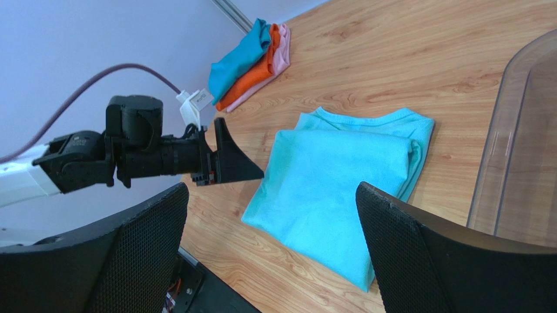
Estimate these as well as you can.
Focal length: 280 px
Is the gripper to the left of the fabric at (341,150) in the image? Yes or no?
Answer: Yes.
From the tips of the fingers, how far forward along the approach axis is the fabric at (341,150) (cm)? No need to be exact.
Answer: 18
